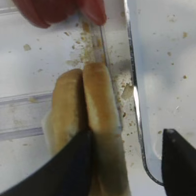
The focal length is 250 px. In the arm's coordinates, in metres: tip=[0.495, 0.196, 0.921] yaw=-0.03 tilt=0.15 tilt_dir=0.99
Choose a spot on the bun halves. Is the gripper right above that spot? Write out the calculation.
Bun halves: pixel (98, 147)
Spot straight below the gripper: (128, 147)
Offset right in the picture ≈ -0.015 m
Offset up in the picture ≈ 0.003 m
Picture right, in the arm's axes = (cos(yaw), sin(yaw)) = (cos(-0.03), sin(-0.03)) = (1.000, -0.030)
Picture up, in the arm's axes = (-sin(yaw), cos(yaw)) = (0.030, 1.000)
Move = offset right × picture right + offset up × picture up = -0.015 × (1.000, -0.030) + 0.003 × (0.030, 1.000) = (-0.015, 0.003) m
Goal = tip + move = (0.495, 0.196) + (-0.015, 0.003) = (0.480, 0.199) m
Distance to move = √((-0.015)² + 0.003²) = 0.015 m
Lined up (within 0.02 m)? 0.015 < 0.02, so yes
